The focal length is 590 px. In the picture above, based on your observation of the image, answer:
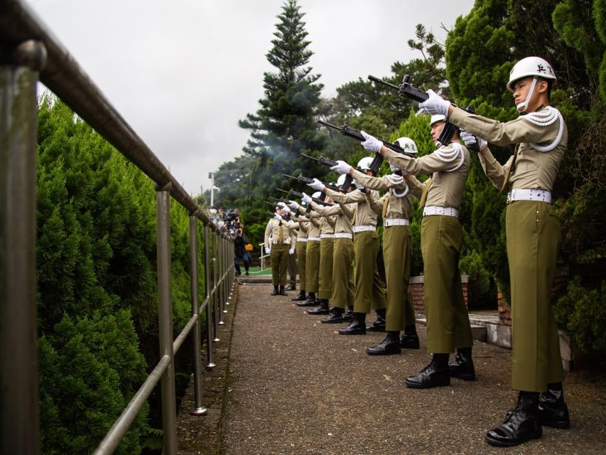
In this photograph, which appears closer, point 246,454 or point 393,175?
point 246,454

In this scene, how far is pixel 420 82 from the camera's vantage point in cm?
2302

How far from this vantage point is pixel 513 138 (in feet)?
10.5

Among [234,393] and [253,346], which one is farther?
[253,346]

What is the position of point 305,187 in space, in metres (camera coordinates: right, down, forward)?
(0.11, -1.96, 28.96)

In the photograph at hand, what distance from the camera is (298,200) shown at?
97.0ft

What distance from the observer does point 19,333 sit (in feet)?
2.37

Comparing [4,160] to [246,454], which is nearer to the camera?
[4,160]

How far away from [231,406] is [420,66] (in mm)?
4828

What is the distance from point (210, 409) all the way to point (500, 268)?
9.19 ft

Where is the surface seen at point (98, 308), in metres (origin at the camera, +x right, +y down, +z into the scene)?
(-0.75, 0.30, 2.20)

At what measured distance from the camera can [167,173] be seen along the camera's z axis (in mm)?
2035

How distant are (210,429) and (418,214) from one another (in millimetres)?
6268

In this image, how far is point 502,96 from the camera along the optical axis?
203 inches

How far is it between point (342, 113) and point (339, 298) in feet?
111

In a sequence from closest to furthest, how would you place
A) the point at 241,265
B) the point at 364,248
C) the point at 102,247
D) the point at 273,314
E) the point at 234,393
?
1. the point at 102,247
2. the point at 234,393
3. the point at 364,248
4. the point at 273,314
5. the point at 241,265

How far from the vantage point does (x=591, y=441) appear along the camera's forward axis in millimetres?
2997

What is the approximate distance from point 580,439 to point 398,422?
0.94 metres

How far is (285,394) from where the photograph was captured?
155 inches

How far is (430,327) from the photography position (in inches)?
168

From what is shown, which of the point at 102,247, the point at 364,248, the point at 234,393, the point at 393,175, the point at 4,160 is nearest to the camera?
the point at 4,160

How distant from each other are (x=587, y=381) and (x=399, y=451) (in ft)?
7.03

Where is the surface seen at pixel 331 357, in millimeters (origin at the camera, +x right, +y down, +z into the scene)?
(256, 1165, 5324)
